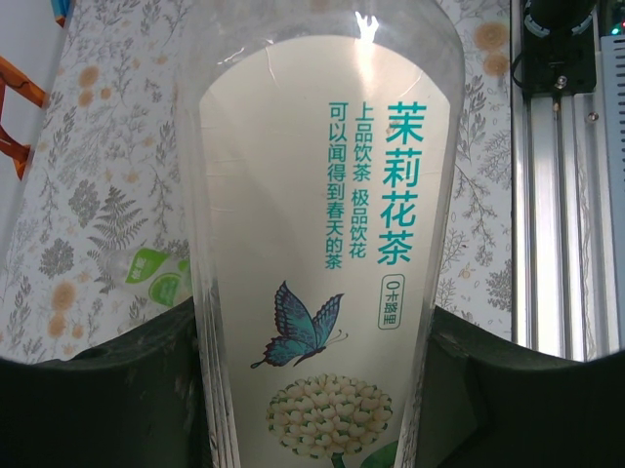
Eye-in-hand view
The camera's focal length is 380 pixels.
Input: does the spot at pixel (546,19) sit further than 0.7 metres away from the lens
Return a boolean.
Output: false
